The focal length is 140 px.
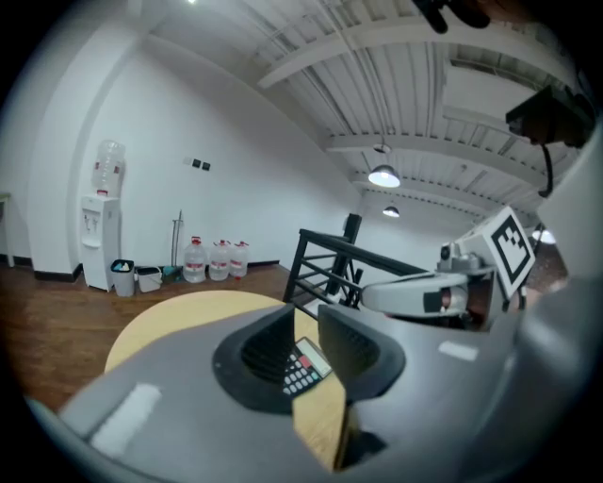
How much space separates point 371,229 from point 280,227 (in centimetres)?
476.1

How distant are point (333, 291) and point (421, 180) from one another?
423.4 centimetres

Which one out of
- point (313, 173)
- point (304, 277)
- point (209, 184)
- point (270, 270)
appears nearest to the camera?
point (304, 277)

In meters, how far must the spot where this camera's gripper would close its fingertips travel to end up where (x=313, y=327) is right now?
0.409

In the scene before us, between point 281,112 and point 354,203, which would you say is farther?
point 354,203

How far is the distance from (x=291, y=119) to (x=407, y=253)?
5.994 meters

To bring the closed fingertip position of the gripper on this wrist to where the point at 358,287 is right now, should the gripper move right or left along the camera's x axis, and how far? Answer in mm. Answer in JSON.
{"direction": "right", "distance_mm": 319}

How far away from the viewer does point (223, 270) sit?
173.1 cm

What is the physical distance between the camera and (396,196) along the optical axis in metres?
5.426

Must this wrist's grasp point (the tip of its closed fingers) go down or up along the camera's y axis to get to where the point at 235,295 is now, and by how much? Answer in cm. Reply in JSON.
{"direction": "down", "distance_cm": 15.6}

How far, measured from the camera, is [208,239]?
164.1 centimetres

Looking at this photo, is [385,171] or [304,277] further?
[385,171]

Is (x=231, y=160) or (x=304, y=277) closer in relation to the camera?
(x=304, y=277)

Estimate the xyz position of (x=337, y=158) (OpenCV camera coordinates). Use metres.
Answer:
(0.955, -2.307, 3.557)

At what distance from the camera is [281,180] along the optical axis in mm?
2342

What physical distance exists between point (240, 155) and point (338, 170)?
2985 millimetres

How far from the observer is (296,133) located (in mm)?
2210

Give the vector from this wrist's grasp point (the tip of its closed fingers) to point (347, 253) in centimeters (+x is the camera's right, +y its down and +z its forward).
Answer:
(25.7, 2.2, 72.4)

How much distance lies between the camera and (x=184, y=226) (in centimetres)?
135.6

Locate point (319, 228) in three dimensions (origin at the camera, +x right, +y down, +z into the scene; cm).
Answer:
(44.9, -33.0, 383.2)

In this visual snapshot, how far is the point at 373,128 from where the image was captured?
82.29 inches

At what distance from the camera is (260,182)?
2028 millimetres

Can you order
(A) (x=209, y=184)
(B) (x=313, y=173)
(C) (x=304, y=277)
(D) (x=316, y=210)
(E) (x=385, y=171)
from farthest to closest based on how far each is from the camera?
(D) (x=316, y=210), (B) (x=313, y=173), (E) (x=385, y=171), (A) (x=209, y=184), (C) (x=304, y=277)

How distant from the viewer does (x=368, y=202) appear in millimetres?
6109

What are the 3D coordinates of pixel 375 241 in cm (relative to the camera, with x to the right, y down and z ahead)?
(314.4, 5.1, 579.2)

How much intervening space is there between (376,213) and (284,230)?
489.4 centimetres

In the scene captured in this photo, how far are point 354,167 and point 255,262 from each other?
423.1 cm
